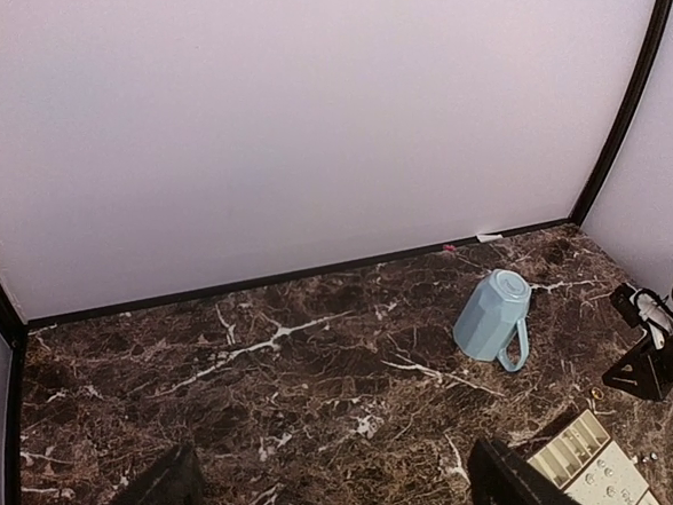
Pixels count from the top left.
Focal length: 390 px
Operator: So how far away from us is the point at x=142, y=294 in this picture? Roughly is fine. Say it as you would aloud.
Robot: five hundred twelve millimetres
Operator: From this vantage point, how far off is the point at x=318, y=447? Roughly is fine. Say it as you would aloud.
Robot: three hundred eighty-three millimetres
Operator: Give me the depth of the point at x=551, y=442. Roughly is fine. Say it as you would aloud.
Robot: three hundred eighty-five millimetres
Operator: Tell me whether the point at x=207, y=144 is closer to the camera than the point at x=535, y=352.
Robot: yes
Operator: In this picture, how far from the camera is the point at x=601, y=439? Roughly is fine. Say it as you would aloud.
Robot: three hundred eighty-seven millimetres
